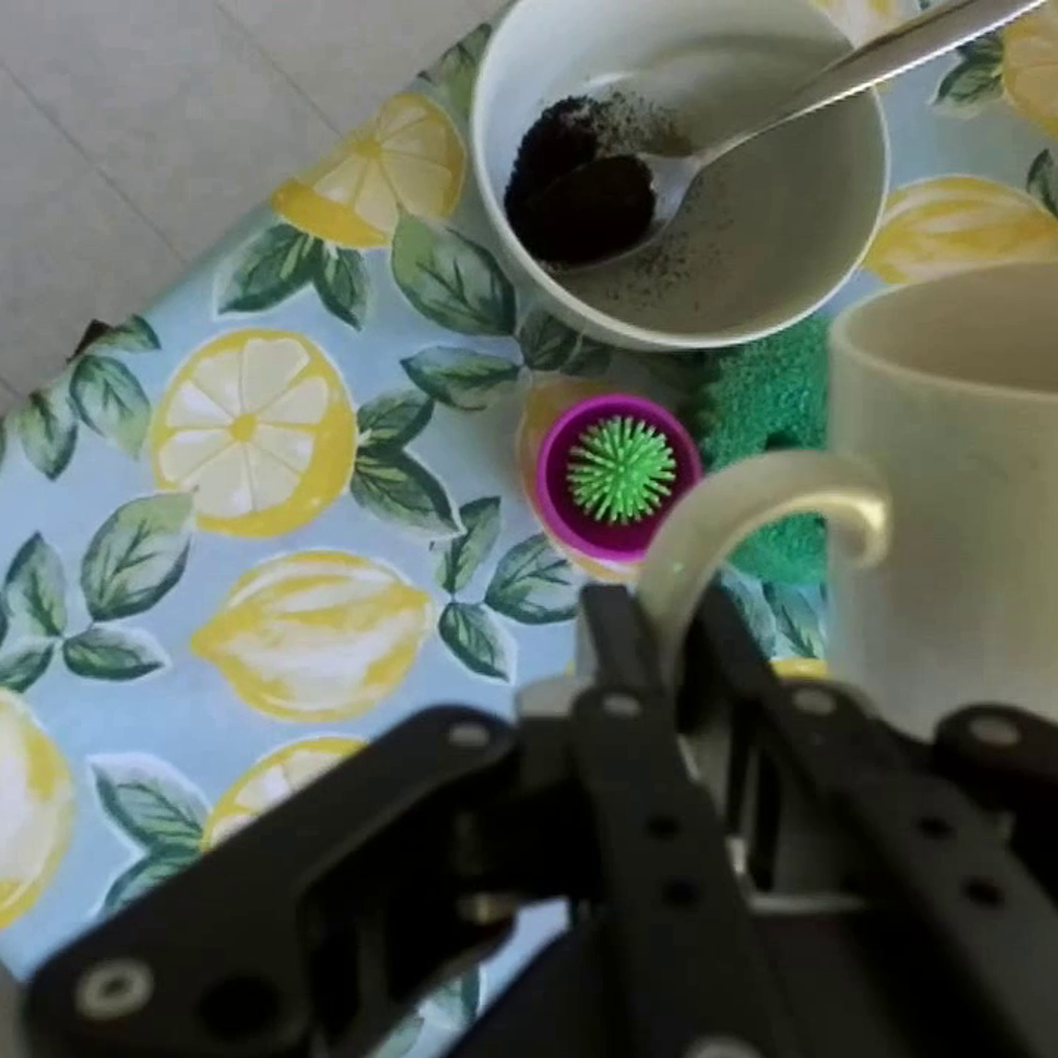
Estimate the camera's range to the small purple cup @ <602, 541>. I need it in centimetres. 37.8
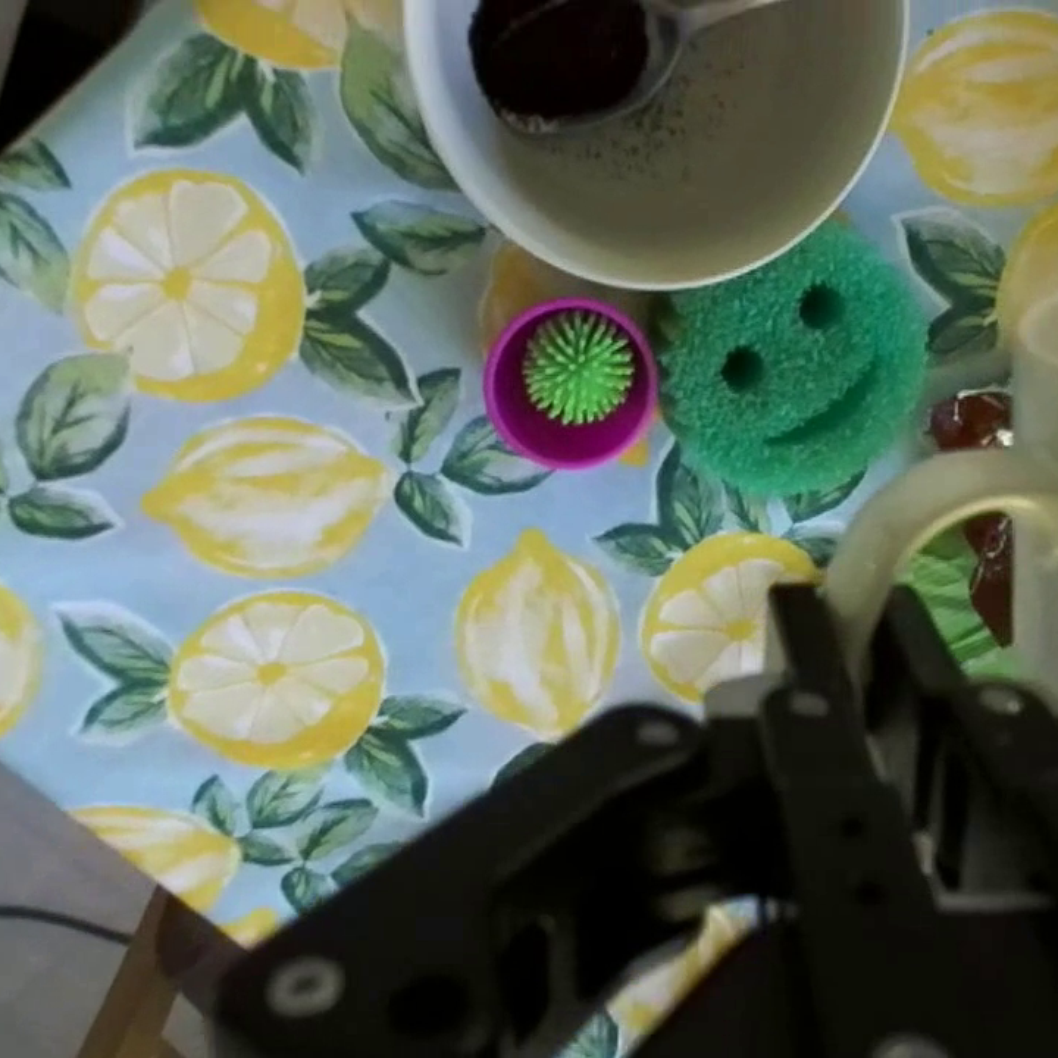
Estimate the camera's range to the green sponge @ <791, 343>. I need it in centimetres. 37.5
